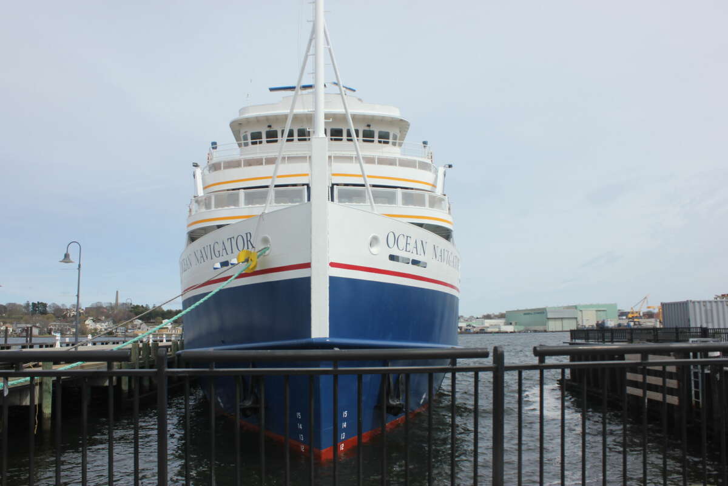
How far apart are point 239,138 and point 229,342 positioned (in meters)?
9.65

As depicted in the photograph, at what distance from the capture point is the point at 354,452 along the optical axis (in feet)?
37.1

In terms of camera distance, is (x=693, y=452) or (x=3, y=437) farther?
(x=693, y=452)

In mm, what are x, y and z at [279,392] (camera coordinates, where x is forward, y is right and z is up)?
(10211, -1491, -2623)

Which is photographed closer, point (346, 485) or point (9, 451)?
point (346, 485)

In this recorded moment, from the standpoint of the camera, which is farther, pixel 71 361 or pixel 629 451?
pixel 629 451

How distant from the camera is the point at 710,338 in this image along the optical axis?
19953 mm

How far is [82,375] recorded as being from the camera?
4.05 metres

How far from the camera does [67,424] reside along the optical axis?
1738cm

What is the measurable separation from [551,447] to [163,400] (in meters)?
12.2

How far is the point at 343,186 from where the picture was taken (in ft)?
49.1

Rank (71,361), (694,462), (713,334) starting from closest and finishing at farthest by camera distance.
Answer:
(71,361)
(694,462)
(713,334)

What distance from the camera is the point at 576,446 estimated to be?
14.1 m

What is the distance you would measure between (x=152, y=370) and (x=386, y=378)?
159 cm

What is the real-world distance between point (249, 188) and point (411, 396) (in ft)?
22.1

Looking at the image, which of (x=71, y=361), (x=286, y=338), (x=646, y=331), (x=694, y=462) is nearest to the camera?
(x=71, y=361)

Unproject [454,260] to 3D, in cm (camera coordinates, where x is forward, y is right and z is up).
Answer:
(1428, 223, -43)

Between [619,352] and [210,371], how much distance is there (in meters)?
2.85

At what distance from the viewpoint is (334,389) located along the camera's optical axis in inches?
147

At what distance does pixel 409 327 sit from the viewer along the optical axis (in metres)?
11.3

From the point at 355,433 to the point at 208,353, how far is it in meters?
7.32

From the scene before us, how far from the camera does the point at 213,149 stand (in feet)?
56.2

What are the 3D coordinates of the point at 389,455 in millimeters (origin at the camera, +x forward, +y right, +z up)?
(11781, 524, -4309)
